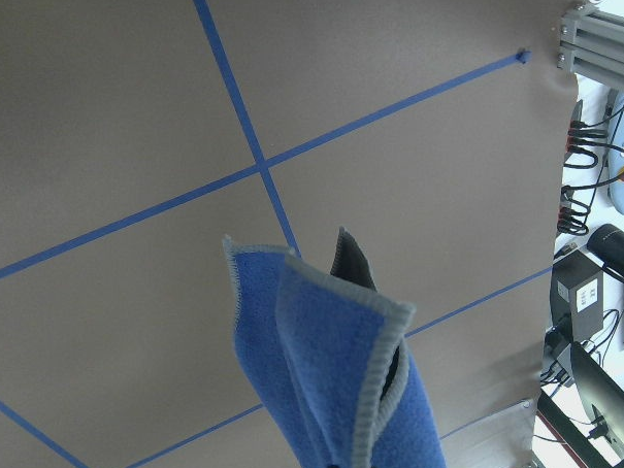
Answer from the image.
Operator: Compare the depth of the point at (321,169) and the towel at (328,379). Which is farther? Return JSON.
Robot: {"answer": "point at (321,169)"}
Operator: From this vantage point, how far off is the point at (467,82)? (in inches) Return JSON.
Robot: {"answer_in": 21.4}
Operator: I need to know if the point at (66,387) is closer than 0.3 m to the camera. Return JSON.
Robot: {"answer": false}
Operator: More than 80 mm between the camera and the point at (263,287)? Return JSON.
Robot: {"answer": true}
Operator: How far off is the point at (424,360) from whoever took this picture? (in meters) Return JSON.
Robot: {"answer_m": 0.840}
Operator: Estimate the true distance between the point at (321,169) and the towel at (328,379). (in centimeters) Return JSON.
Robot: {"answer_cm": 42.1}
